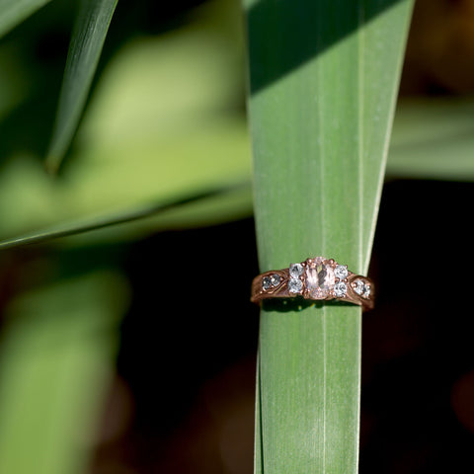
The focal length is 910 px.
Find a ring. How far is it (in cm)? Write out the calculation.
Position in the image: (314, 283)
Opposite edges: (253, 280), (373, 286)
Apparent size = sqrt((373 - 253)^2 + (286 - 280)^2) = 120 px
Real size: about 2.0 cm
Distance = focal length * real size / apparent size = 910 * 2.0 / 120 = 15.2 cm
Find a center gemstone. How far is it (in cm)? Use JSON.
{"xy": [319, 278], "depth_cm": 14.9}
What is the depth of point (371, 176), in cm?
15.4
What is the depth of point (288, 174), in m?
0.156
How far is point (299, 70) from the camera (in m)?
0.160
